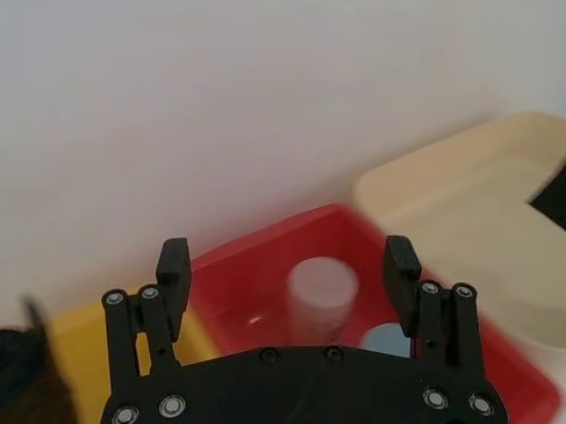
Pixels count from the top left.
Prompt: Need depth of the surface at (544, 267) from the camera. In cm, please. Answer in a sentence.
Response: In camera coordinates, the surface at (544, 267) has a depth of 52.7 cm.

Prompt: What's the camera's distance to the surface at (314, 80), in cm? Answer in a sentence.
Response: The estimated depth of the surface at (314, 80) from the camera is 43.2 cm.

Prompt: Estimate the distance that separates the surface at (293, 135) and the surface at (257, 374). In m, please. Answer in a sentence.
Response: A straight line from the surface at (293, 135) to the surface at (257, 374) would be 0.357 m long.

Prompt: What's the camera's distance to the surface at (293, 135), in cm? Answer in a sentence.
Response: Relative to the camera, the surface at (293, 135) sits at a depth of 45.2 cm.

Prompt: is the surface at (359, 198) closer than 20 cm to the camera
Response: No

